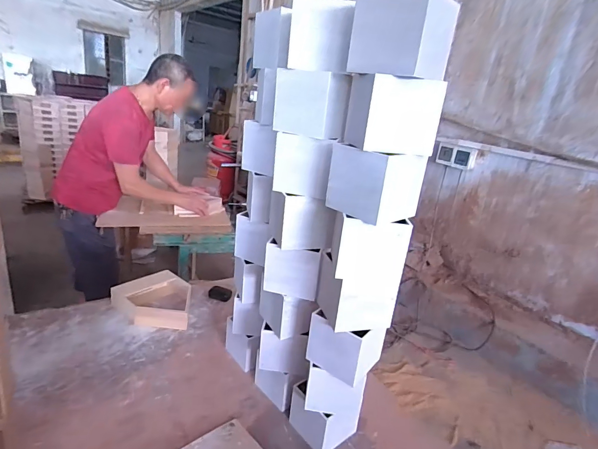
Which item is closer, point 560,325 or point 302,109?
point 302,109

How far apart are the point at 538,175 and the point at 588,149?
298mm

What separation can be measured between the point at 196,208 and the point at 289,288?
3.918ft

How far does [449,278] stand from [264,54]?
2272 mm

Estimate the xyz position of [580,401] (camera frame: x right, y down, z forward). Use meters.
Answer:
(1.269, 0.798, 1.629)

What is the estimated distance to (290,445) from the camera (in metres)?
0.784

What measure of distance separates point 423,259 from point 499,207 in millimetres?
647

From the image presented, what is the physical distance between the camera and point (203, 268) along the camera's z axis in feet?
8.864

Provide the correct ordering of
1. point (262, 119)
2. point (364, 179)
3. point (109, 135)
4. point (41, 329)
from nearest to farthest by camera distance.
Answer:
point (364, 179)
point (262, 119)
point (41, 329)
point (109, 135)

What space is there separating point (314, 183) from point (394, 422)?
2.025ft

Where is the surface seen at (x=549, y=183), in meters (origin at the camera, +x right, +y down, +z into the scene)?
(1.677, -0.278, 2.418)

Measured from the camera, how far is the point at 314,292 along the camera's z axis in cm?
72.8

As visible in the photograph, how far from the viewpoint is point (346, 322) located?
63.7cm

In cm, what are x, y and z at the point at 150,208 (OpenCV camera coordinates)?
(-75.0, -8.0, 181.8)

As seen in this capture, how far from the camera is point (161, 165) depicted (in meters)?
1.924

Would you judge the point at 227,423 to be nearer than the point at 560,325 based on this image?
Yes

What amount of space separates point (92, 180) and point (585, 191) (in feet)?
9.151

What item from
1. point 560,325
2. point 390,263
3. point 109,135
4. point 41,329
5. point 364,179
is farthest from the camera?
point 560,325

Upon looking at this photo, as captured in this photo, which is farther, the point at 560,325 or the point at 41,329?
the point at 560,325

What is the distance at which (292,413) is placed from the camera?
82.0 centimetres

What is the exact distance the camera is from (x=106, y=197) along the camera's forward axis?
1.638m

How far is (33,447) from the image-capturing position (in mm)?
687

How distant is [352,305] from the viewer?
632 mm
